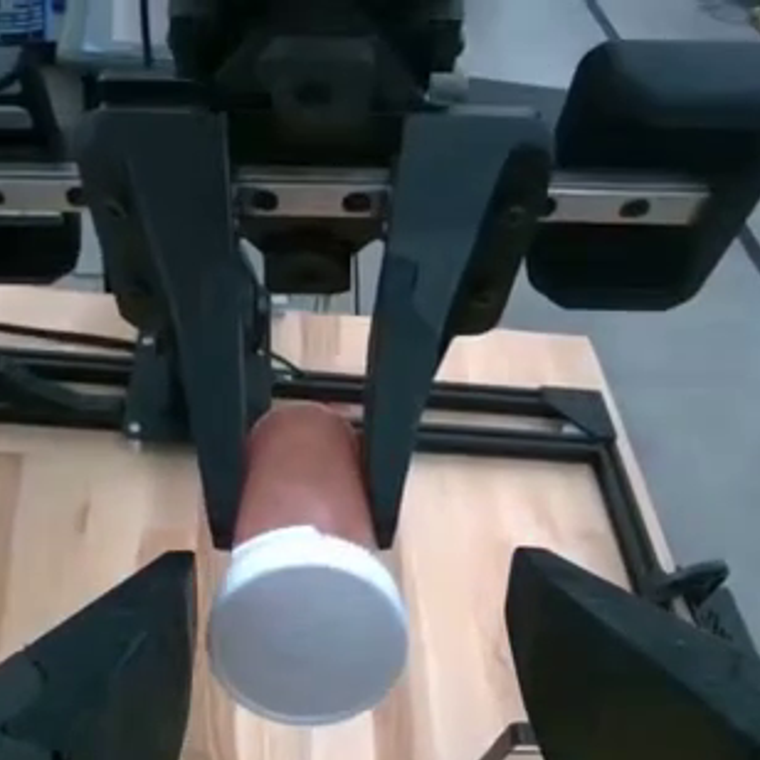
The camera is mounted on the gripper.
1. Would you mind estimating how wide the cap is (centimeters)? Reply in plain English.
Around 2.6 centimetres across.
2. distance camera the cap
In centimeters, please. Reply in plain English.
Roughly 10.8 centimetres.
